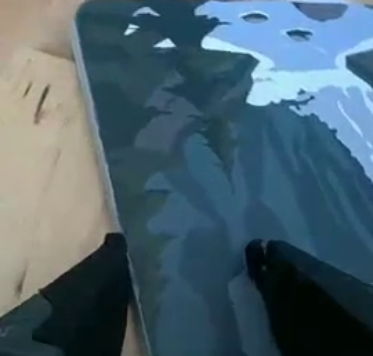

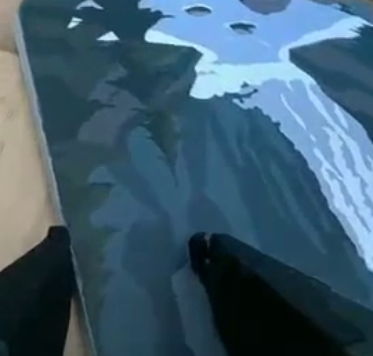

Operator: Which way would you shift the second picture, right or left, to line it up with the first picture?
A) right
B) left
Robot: A
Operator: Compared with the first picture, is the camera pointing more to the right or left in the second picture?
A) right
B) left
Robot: A
